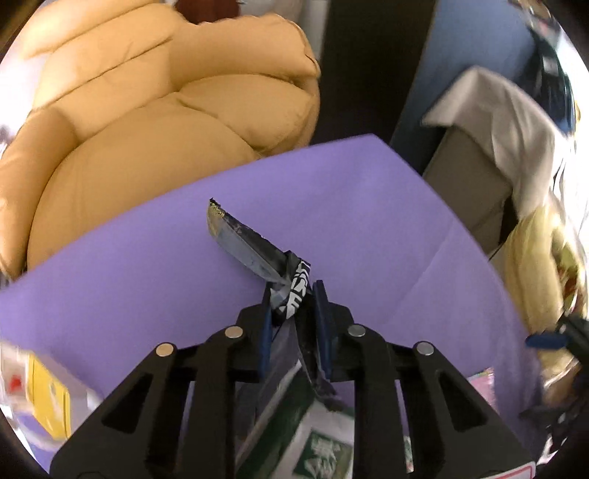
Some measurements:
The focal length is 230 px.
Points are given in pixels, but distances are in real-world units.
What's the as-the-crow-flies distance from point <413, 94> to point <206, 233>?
47.1cm
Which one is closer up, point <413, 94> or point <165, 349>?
point <165, 349>
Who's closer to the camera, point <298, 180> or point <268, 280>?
point <268, 280>
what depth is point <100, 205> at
20.9cm
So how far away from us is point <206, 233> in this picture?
14.9cm
